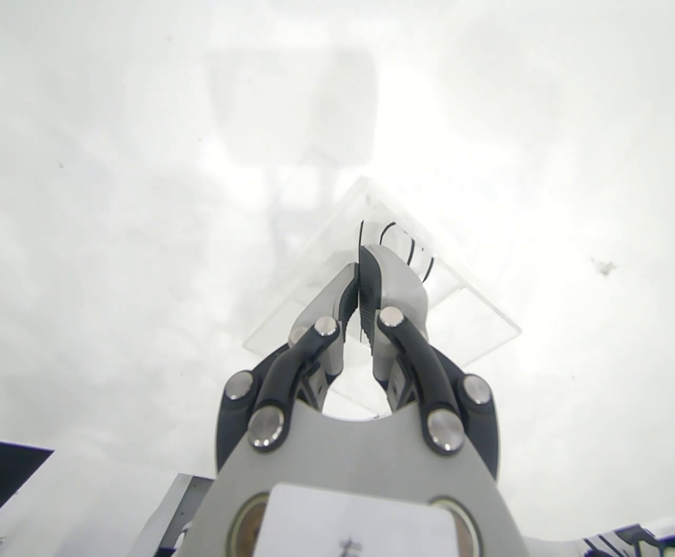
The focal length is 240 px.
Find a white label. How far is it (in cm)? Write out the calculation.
Pixel: (306, 521)
Edge pixels: (263, 520), (453, 520)
Apparent span = 453 - 263 = 190 px
Actual span: about 3.6 cm
Distance = focal length * actual span / apparent span = 240 * 3.6 / 190 = 4.5 cm
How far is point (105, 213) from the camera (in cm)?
12.2
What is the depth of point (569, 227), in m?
0.130
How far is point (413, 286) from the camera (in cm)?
9.8
